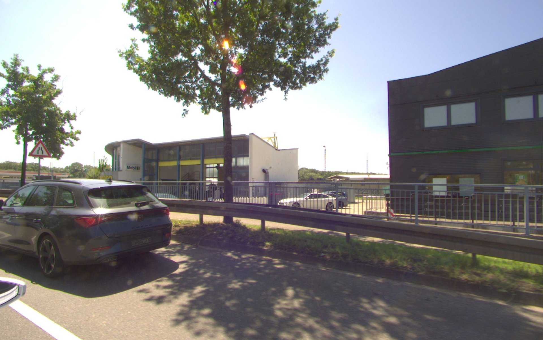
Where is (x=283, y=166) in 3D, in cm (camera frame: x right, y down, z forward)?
(131, -89, 3017)

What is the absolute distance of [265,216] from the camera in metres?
6.00

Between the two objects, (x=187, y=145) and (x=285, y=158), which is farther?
(x=285, y=158)

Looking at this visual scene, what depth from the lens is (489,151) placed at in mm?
13100

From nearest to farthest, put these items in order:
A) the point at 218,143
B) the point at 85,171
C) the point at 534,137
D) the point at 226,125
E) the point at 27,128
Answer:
the point at 226,125, the point at 534,137, the point at 27,128, the point at 218,143, the point at 85,171

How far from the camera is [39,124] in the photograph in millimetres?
12928

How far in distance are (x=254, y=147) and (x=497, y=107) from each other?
16777 mm

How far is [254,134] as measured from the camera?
2446 cm

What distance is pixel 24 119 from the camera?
12.3 metres

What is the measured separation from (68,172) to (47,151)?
67431mm

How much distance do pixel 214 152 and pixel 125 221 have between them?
22.7m

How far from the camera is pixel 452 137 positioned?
13776mm

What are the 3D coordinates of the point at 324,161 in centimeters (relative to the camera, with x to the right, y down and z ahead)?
(1077, -269, 5642)

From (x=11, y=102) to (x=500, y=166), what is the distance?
22753mm

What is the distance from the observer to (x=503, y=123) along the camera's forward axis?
12901 millimetres

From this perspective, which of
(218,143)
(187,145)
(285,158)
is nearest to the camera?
(218,143)

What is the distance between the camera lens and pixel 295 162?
33.4 meters

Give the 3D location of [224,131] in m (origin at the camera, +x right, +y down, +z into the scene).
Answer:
(-1.22, -1.09, 7.24)

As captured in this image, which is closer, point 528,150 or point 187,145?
point 528,150

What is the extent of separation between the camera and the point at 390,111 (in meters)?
15.2

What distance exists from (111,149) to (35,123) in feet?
73.5

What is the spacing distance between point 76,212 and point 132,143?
2803 cm

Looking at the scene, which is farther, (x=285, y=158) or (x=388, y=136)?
(x=285, y=158)
